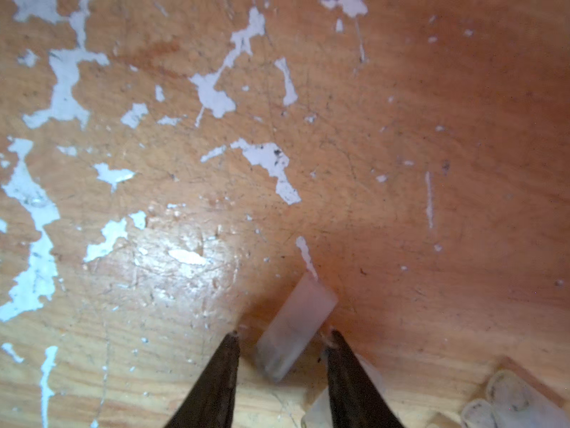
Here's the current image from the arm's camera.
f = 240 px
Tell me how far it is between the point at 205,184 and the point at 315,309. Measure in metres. 0.062 m
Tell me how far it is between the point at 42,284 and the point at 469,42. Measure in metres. 0.183 m
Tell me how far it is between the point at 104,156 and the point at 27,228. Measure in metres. 0.042 m
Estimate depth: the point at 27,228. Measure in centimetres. 9.3 cm
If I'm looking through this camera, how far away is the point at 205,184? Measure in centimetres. 9.0 cm
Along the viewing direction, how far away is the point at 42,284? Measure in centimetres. 9.7 cm
